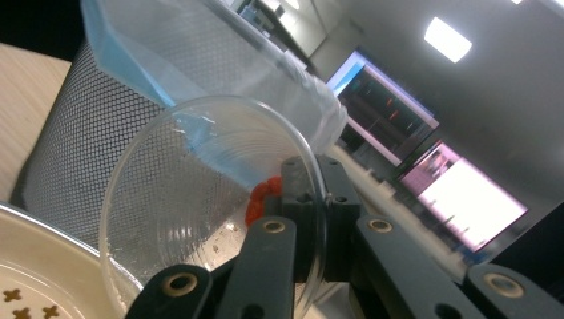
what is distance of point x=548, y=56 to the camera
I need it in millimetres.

1795 millimetres

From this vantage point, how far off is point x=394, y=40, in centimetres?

216.6 centimetres

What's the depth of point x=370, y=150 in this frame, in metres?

1.939 metres

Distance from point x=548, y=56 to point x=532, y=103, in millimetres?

290 millimetres

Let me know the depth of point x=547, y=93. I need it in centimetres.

181.0 centimetres

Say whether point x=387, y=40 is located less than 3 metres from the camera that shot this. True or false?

true

